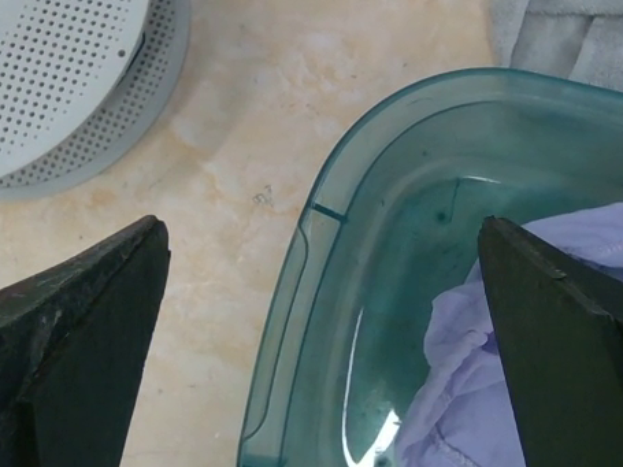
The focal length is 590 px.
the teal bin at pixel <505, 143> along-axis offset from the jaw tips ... 11.4 centimeters.
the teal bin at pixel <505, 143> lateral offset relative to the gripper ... Right by 8.7 centimeters.
